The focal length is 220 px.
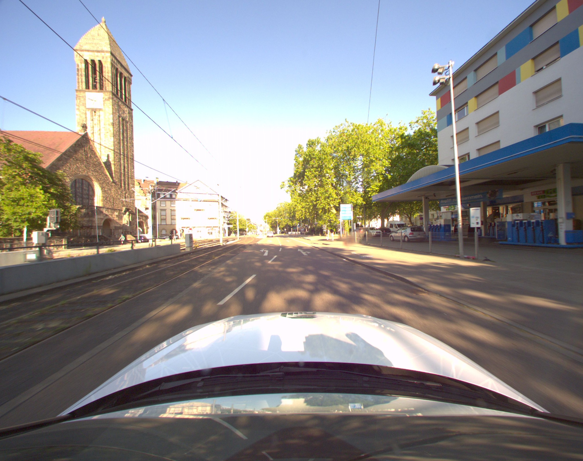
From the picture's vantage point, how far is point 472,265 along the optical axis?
7275 millimetres

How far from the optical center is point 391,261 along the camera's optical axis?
9046mm

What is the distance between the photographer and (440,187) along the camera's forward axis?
721 inches

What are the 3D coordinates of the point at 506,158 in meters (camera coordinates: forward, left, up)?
(10.25, -9.93, 3.30)

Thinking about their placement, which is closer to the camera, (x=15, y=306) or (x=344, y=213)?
(x=15, y=306)

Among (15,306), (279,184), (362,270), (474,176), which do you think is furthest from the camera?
(279,184)

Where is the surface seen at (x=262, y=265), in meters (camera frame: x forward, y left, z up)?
(9.20, 1.40, -1.51)

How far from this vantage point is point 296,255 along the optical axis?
43.0ft

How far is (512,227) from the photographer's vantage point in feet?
44.7

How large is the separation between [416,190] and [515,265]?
491 inches

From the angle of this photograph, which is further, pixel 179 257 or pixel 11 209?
pixel 11 209

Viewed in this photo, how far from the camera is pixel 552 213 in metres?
11.9

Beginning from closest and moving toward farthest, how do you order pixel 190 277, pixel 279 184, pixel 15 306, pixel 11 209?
pixel 15 306, pixel 190 277, pixel 11 209, pixel 279 184

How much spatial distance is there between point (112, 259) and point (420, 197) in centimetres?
2580

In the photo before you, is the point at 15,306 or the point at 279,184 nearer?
the point at 15,306

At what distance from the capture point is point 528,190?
1883 centimetres

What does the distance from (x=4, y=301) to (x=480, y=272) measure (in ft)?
38.7

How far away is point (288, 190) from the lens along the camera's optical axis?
40825 millimetres

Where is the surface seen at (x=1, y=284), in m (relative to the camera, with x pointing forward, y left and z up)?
(5.12, 6.91, -1.28)

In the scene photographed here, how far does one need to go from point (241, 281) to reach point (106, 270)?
17.9 feet

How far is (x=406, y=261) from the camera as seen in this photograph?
8.99 metres

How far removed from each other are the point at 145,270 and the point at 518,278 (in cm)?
1200

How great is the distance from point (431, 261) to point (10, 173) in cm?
3552
